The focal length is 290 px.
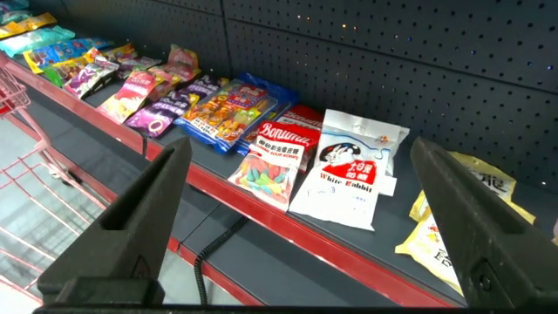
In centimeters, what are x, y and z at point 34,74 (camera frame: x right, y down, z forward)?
(-74.2, -25.9, 85.4)

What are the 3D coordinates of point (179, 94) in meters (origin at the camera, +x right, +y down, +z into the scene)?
(-0.259, -0.167, 0.729)

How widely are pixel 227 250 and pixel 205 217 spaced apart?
14.4cm

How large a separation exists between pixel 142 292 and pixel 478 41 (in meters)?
0.556

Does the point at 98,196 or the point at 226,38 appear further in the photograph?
the point at 98,196

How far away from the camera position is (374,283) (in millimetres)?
433

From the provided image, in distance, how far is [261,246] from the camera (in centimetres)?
87.4

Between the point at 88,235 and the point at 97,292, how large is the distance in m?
0.019

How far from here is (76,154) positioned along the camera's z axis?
119.0cm

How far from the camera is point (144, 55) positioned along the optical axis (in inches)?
38.32

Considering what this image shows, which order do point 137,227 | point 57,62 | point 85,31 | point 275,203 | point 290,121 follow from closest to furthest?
point 137,227, point 275,203, point 290,121, point 57,62, point 85,31

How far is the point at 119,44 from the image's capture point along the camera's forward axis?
3.307 feet

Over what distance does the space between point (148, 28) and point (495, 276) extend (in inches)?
40.26

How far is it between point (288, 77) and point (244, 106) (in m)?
0.133

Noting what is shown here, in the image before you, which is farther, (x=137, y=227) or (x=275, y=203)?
(x=275, y=203)

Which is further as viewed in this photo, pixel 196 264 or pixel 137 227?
pixel 196 264

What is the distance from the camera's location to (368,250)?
1.438 feet

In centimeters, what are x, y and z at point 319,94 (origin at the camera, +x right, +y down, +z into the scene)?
(9.2, -15.2, 66.8)

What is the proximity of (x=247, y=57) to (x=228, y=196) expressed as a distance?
1.232ft

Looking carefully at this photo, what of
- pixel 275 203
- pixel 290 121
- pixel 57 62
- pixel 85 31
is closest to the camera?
pixel 275 203

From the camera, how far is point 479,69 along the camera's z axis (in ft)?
1.530

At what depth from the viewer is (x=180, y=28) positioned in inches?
31.35

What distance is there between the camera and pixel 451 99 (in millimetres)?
518
